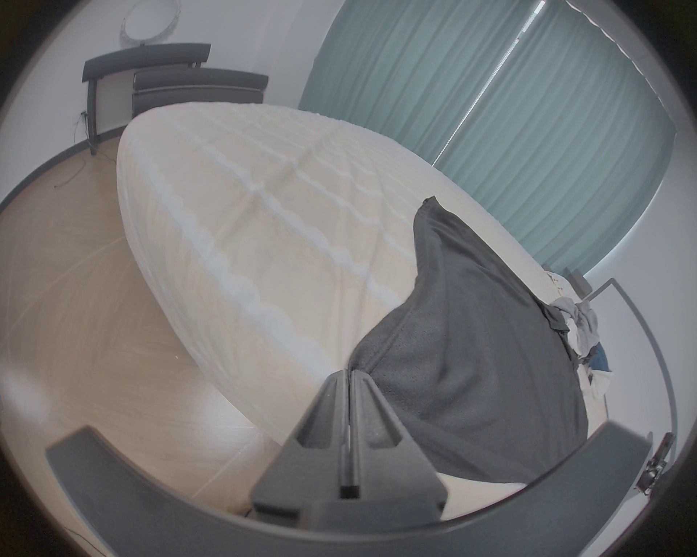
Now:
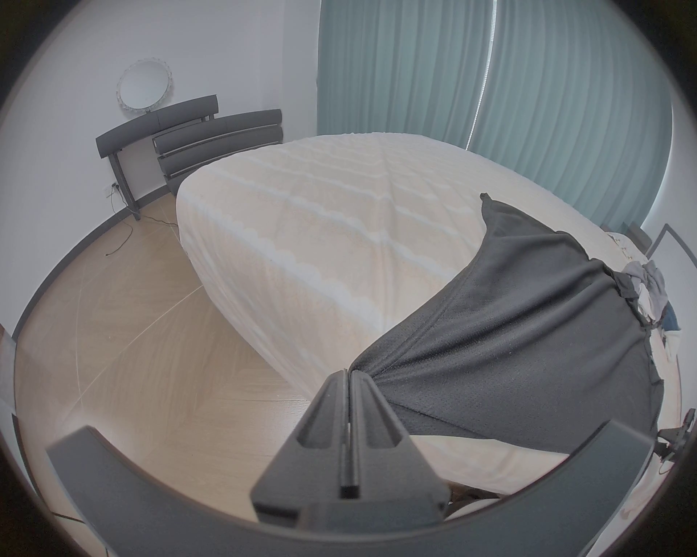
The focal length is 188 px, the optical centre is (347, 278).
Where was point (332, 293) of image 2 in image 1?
[183, 225]
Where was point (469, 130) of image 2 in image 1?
[441, 147]
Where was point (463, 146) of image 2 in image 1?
[429, 160]
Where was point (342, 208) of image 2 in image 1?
[242, 162]
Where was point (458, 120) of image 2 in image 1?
[433, 136]
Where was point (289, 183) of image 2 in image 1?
[214, 135]
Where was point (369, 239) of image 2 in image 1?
[245, 189]
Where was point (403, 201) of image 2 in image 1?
[311, 170]
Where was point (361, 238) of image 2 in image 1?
[238, 187]
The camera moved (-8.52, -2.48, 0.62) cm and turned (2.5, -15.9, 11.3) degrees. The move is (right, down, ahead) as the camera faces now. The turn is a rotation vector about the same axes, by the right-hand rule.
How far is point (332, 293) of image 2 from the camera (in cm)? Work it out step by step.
Match in image 1: (183, 225)
Lens distortion: too large to triangulate
Depth by eye ≈ 14.0 cm
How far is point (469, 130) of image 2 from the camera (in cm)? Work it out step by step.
Match in image 1: (441, 147)
Lens distortion: too large to triangulate
Depth by eye ≈ 105.7 cm
